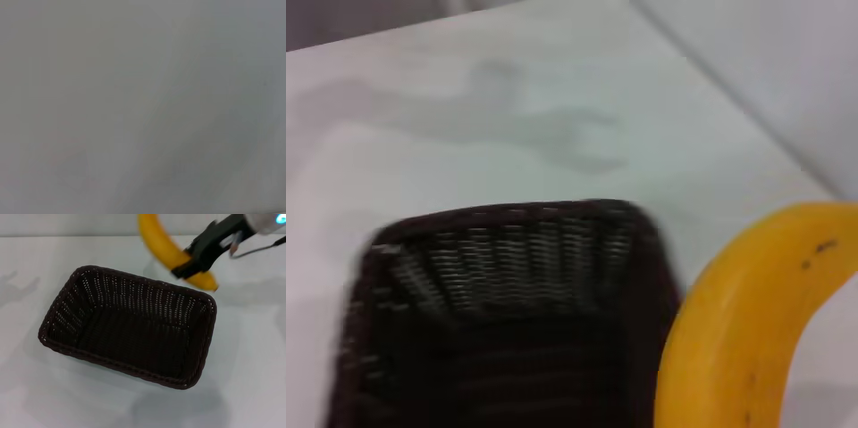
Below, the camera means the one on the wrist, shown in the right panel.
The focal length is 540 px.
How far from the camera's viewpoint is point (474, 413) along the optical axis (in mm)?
373

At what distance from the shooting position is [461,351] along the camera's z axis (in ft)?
1.323

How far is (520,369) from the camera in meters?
0.395

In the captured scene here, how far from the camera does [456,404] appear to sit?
37.8cm

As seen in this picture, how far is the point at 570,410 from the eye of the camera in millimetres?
376

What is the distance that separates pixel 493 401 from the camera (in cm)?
37.9

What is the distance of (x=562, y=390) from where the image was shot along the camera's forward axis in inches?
15.17

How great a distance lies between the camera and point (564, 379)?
39.0 centimetres

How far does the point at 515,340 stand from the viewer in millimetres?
409
